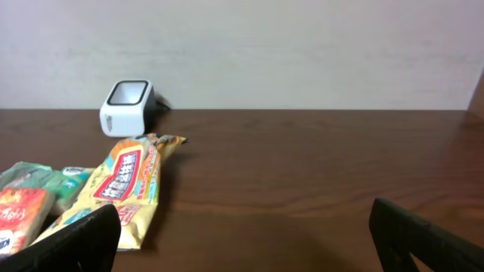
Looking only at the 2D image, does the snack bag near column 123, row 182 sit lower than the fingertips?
No
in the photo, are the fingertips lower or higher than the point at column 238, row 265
Higher
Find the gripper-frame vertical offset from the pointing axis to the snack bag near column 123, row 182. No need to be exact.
Down by 5 inches
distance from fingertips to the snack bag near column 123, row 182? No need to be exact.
Roughly 11 inches
